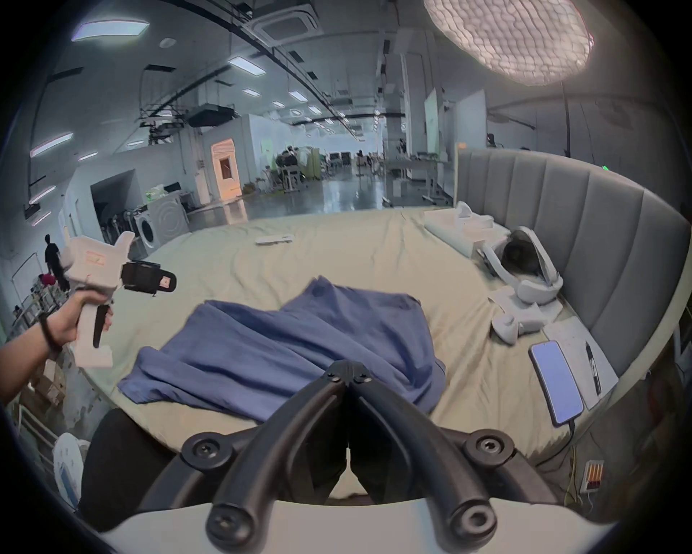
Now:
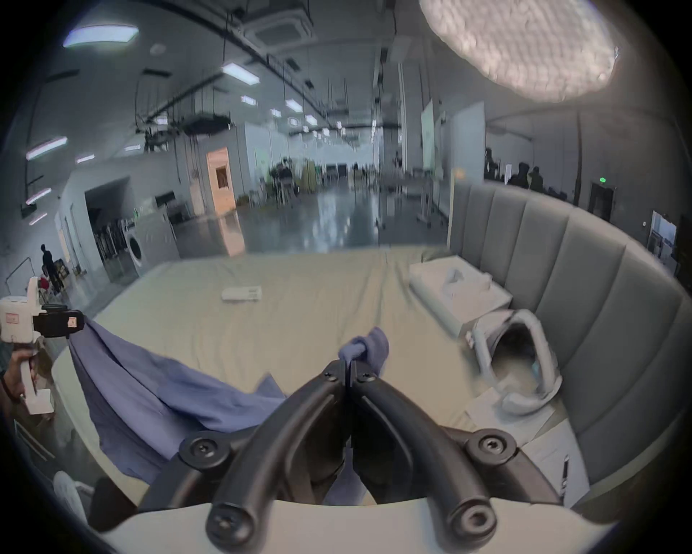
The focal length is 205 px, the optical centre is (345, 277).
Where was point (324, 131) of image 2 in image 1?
[327, 121]
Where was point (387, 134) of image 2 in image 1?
[391, 122]
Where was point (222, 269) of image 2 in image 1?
[250, 228]
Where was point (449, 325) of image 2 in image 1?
[462, 249]
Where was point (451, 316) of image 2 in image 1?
[463, 240]
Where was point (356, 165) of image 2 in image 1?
[360, 152]
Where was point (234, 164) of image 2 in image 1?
[239, 153]
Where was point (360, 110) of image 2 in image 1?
[364, 99]
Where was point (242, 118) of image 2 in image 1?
[245, 109]
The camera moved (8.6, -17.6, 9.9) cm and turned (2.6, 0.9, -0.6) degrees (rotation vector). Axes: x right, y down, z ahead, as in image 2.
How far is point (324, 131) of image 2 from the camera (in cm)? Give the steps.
Match in image 1: (327, 121)
Lens distortion: too large to triangulate
Depth by eye ≈ 552.9 cm
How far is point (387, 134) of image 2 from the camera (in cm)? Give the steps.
Match in image 1: (391, 122)
Lens distortion: too large to triangulate
Depth by eye ≈ 540.0 cm
